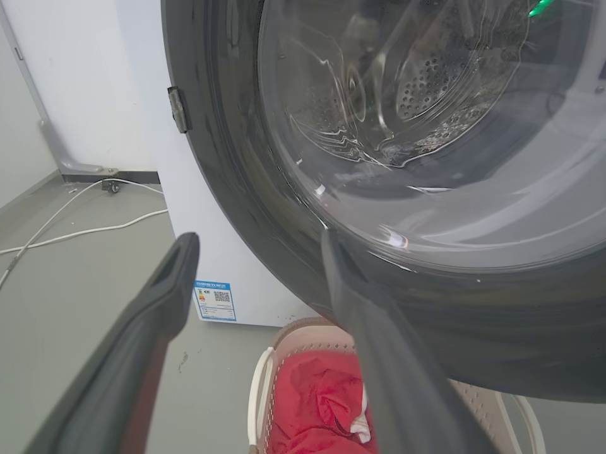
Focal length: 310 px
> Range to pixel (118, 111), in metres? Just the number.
0.935
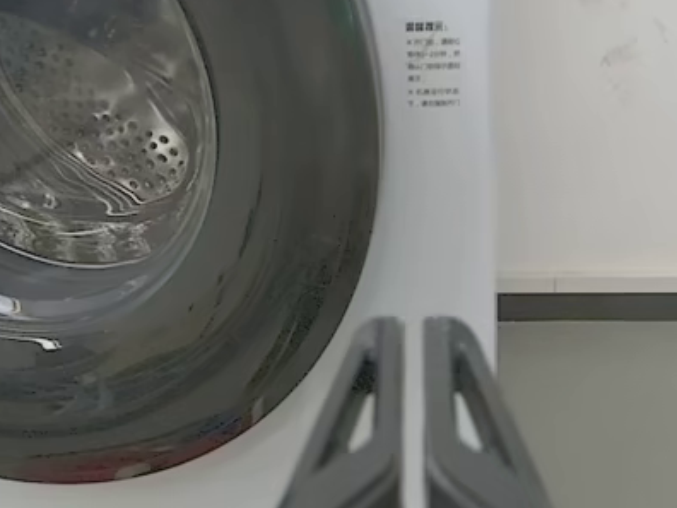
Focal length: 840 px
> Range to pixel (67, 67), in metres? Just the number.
0.538
